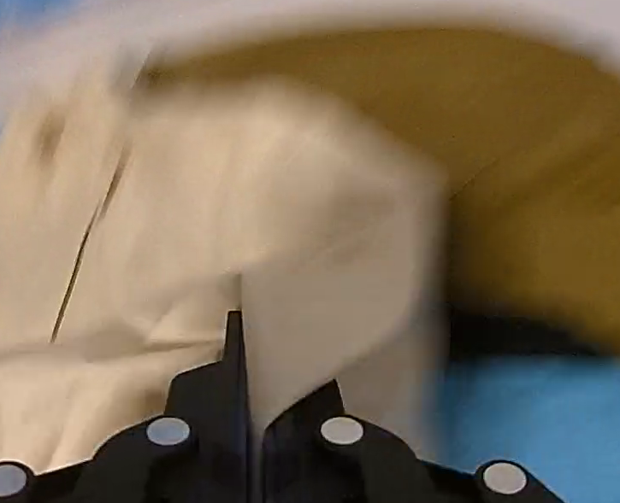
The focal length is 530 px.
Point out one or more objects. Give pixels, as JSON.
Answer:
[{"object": "mustard garment", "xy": [569, 159]}]

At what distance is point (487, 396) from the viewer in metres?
0.247

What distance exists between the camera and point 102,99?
42.1cm

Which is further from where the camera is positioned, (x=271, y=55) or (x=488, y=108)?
(x=271, y=55)

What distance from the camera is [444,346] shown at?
259 millimetres

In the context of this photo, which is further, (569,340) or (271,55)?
(271,55)

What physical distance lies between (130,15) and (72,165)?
0.147 meters

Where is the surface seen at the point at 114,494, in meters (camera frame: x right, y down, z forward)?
(-0.025, 0.034, 0.063)

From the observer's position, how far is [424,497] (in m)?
0.066

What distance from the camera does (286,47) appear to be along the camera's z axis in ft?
1.206

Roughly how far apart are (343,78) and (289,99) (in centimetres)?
3.9

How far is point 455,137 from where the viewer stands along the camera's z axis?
284 mm

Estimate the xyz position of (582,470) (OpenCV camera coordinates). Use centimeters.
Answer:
(13.2, 10.6, 21.1)

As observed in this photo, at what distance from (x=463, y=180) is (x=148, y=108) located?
9.82 inches

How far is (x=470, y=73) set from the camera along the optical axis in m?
0.308

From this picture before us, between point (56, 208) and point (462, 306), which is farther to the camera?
point (56, 208)

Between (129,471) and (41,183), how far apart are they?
0.457 metres

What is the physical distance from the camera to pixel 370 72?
33.1 centimetres
